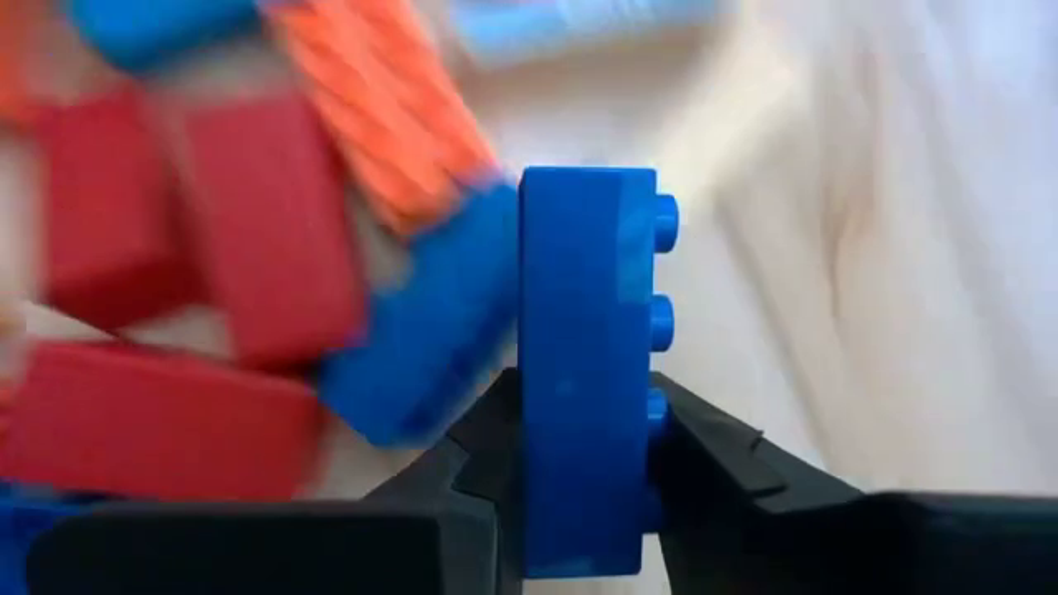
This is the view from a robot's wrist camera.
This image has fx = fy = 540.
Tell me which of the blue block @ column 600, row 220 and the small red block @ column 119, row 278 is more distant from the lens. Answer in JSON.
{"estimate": "small red block"}
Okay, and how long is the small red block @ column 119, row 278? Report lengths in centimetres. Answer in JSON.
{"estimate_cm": 5.8}
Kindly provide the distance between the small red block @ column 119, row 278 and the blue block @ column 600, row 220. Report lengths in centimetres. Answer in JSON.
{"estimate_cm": 11.1}
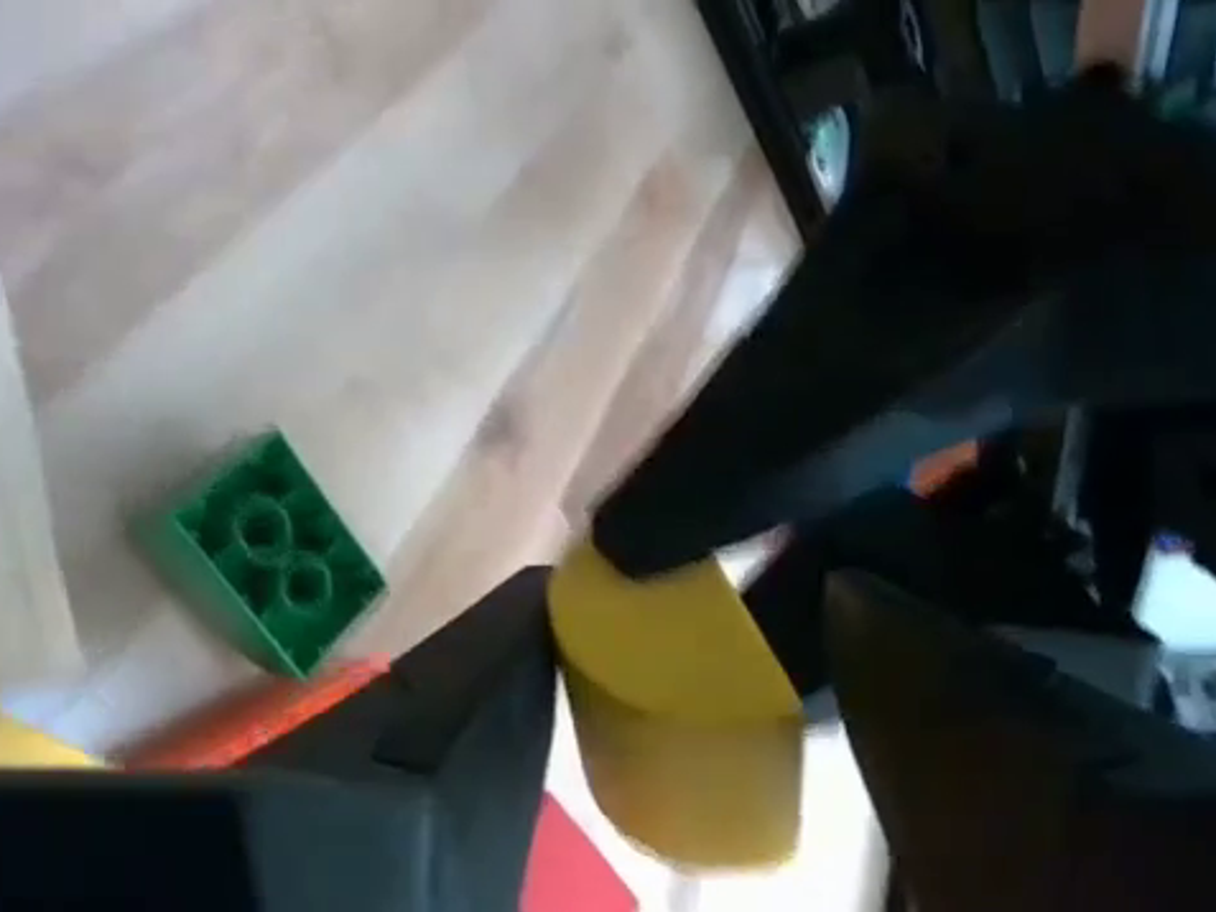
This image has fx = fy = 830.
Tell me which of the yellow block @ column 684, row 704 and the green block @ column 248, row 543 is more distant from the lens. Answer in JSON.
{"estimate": "green block"}
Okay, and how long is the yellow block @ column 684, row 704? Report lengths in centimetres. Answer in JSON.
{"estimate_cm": 3.2}
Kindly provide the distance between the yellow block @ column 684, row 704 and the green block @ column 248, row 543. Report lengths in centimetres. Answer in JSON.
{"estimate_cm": 13.1}
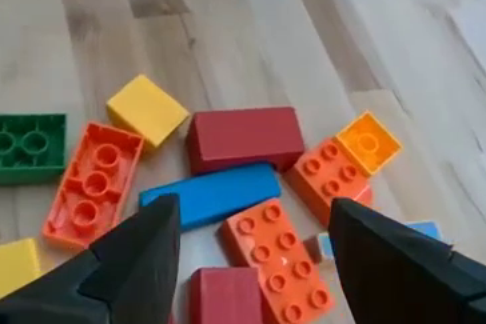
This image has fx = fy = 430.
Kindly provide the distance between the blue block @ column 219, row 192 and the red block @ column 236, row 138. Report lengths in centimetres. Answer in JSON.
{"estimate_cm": 3.1}
